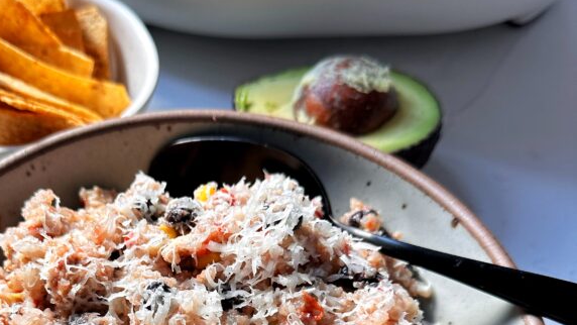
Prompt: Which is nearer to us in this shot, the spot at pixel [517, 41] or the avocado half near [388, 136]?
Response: The avocado half near [388, 136].

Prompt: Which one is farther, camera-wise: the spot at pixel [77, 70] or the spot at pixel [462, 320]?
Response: The spot at pixel [77, 70] is the more distant one.

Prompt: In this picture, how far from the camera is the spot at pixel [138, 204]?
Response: 429 mm or so.

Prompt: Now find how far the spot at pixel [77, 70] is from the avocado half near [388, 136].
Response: That's roughly 124 mm.

